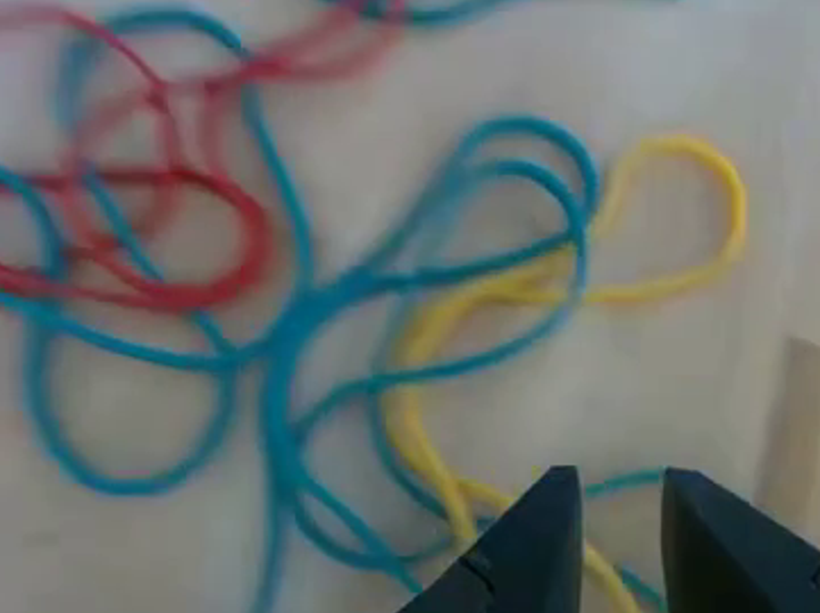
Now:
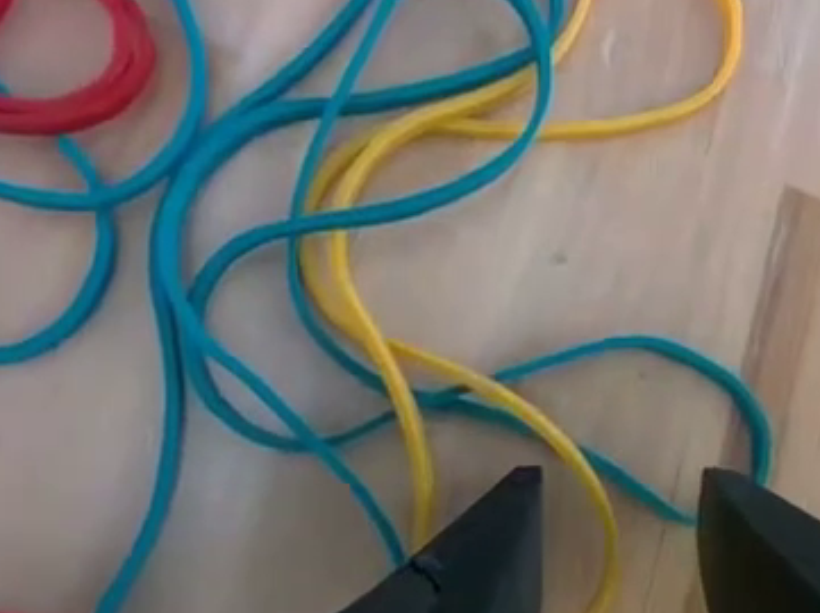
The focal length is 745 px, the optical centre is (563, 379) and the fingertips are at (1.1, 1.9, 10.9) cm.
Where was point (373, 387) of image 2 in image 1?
[439, 515]
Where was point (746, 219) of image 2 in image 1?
[754, 366]
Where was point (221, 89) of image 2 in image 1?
[323, 270]
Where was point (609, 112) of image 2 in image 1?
[637, 278]
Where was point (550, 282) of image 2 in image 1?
[590, 425]
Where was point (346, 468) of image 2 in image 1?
[415, 583]
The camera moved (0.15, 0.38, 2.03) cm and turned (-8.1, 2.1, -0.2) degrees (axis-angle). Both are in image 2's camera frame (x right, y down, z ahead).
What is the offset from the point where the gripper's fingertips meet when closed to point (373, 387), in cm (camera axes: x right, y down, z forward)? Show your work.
Match in image 1: (439, 515)
Lens distortion: small
Corrected for the turn = (439, 515) rotated by (8.1, -2.1, 0.2) degrees = (413, 408)
Shift in x = 413 - 373 = 40 px
Pixels from centre = 413 - 563 = -150 px
Depth = (focal length * move right - pixels from centre * move ahead) / shift = (745 * 0.15 - (-150) * 2.03) / 40 = (111.75 - (-304.5)) / 40 = 416.25 / 40 = 10.4 cm
Right of the camera = (x - centre x) * depth / focal length = (373 - 563) * 10.4 / 745 = -2.7 cm
Down from the camera = (y - centre y) * depth / focal length = (387 - 379) * 10.4 / 745 = 0.1 cm
From the fingertips = (right, down, depth) - fingertips = (-2.7, 0.1, 10.4) - (1.1, 1.9, 10.9) = (-3.8, -1.8, -0.5) cm
Between the fingers? no
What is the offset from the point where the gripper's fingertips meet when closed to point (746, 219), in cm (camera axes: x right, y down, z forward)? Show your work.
Match in image 1: (754, 366)
Lens distortion: small
Corrected for the turn = (754, 366) rotated by (8.1, -2.1, 0.2) degrees = (728, 261)
Shift in y = 261 - 219 = 42 px
Pixels from centre = 261 - 379 = -118 px
Depth = (focal length * move down - pixels from centre * move ahead) / shift = (745 * 0.38 - (-118) * 2.03) / 42 = (283.1 - (-239.54)) / 42 = 522.64 / 42 = 12.4 cm
Right of the camera = (x - centre x) * depth / focal length = (746 - 563) * 12.4 / 745 = 3.0 cm
Down from the camera = (y - centre y) * depth / focal length = (219 - 379) * 12.4 / 745 = -2.7 cm
From the fingertips = (right, down, depth) - fingertips = (3.0, -2.7, 12.4) - (1.1, 1.9, 10.9) = (1.9, -4.6, 1.5) cm
Between the fingers? no
